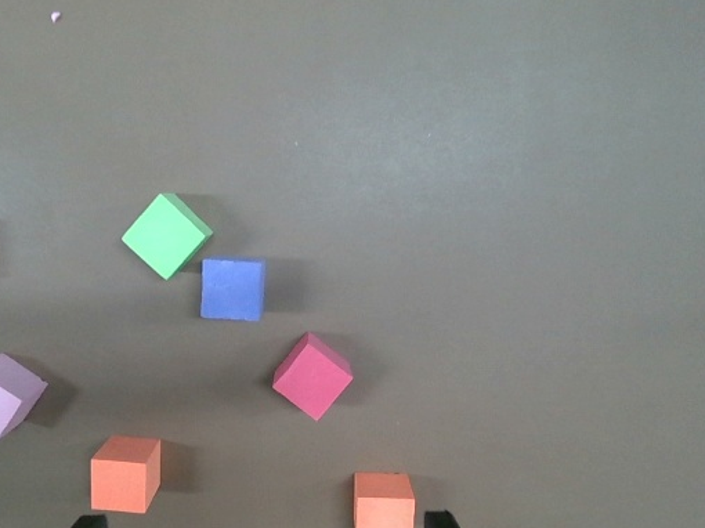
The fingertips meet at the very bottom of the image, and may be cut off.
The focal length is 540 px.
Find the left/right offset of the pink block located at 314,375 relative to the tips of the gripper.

I'd say 2.6 cm right.

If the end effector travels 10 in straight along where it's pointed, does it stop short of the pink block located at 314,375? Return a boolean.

true

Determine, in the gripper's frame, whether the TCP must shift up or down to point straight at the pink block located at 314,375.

Move down.

